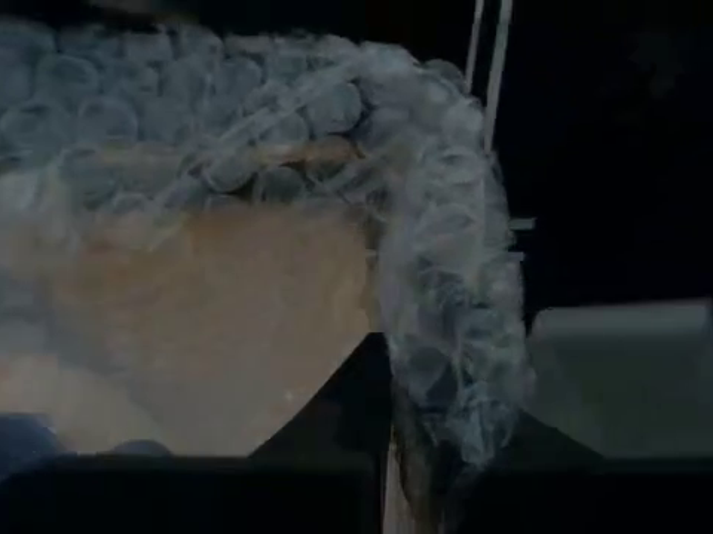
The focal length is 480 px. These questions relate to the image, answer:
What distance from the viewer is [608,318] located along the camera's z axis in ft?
4.910

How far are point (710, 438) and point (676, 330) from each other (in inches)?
15.29

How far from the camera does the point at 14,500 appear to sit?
0.112ft

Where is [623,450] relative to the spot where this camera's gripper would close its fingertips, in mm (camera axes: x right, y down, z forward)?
(627, 417, 1036)

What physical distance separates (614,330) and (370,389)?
1605 mm

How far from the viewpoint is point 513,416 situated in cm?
6.8

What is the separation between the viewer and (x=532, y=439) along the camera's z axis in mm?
61

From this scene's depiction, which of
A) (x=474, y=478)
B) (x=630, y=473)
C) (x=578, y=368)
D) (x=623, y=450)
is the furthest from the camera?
(x=578, y=368)

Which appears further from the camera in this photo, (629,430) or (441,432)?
(629,430)

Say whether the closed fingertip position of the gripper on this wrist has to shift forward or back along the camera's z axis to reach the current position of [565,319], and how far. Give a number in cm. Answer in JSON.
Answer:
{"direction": "forward", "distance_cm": 138.0}

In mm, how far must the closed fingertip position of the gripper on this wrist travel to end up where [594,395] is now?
1356

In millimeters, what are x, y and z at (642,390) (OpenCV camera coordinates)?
(764, 332, 1289)

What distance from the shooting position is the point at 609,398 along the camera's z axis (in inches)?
49.79

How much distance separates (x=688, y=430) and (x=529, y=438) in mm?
1435

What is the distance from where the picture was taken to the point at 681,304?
58.78 inches

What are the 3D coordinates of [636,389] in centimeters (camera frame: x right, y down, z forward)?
(75.1, 32.9, 129.4)

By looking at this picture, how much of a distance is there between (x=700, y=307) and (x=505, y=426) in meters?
1.793

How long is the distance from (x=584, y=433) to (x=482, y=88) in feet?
2.819

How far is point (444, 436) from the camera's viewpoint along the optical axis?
0.226 feet

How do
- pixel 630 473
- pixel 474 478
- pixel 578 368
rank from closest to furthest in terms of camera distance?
pixel 630 473
pixel 474 478
pixel 578 368

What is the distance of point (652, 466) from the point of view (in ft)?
0.114

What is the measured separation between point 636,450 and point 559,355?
31.3cm

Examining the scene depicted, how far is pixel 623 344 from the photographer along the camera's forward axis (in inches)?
56.05

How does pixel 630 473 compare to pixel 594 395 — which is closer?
pixel 630 473

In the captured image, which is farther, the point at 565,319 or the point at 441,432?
the point at 565,319

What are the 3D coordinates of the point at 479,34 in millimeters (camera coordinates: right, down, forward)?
(253, -480, 998)
